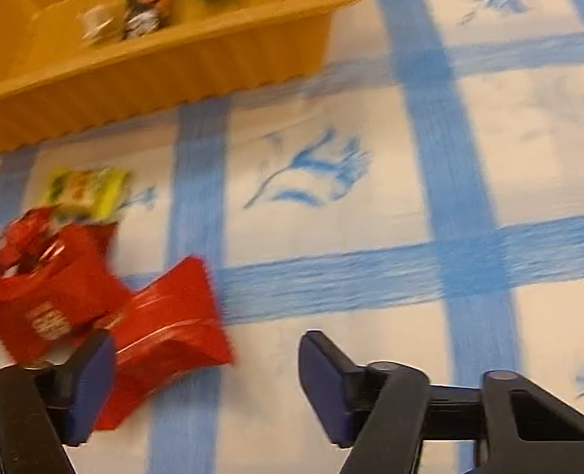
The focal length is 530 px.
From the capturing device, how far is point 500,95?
24.6cm

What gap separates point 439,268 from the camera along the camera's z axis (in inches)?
8.37

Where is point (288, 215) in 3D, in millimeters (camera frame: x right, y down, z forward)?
(-1, -9, 238)

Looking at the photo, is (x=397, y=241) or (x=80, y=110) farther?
(x=80, y=110)

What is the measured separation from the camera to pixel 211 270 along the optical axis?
0.764ft

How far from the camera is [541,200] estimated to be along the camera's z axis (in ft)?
0.710

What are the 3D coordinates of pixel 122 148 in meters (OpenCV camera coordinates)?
(-0.091, -0.048, 0.279)

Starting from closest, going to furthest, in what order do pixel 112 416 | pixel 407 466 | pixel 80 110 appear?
1. pixel 407 466
2. pixel 112 416
3. pixel 80 110

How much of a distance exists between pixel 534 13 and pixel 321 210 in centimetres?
17.7

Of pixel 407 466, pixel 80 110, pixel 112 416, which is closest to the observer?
pixel 407 466

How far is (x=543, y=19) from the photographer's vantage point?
265 mm

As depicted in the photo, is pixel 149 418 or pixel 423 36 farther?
pixel 423 36

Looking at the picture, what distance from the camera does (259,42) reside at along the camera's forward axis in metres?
0.241

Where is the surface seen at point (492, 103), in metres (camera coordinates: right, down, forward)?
(0.100, -0.063, 0.245)

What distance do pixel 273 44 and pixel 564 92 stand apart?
5.86 inches

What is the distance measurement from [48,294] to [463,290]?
0.169m

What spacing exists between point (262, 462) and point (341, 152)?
141mm

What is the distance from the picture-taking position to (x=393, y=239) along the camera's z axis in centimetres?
22.3

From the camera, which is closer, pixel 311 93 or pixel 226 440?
pixel 226 440

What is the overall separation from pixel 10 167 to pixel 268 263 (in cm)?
18.0

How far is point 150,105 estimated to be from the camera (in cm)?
27.7

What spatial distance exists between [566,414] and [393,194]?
163 millimetres

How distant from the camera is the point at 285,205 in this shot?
0.241 m
